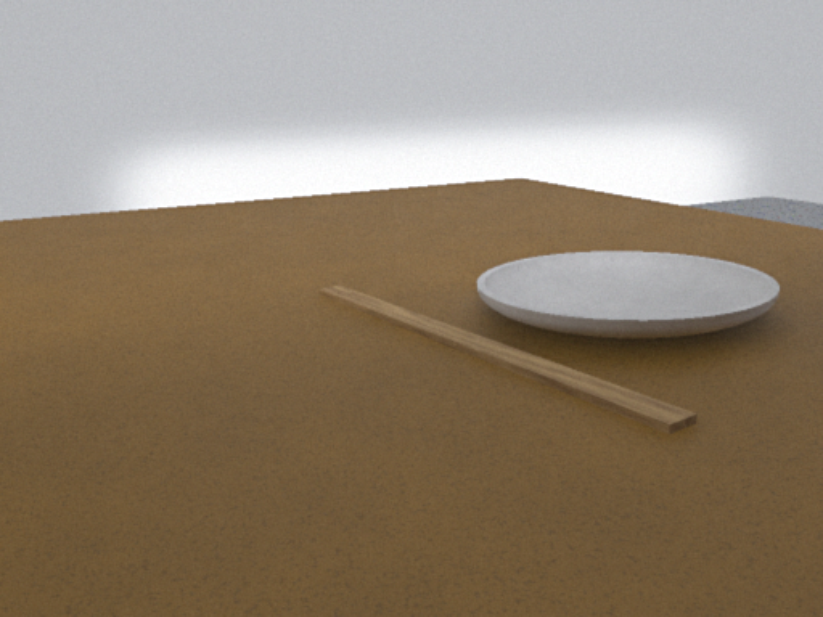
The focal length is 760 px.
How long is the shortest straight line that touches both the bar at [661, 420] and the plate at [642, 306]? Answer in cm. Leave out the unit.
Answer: 2.1
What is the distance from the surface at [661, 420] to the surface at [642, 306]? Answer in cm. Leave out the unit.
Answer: 16.6
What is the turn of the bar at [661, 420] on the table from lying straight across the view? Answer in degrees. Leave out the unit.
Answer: 56
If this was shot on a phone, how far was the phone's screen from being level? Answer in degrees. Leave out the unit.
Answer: 75
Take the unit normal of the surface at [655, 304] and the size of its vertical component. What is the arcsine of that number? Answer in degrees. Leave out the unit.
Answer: 90
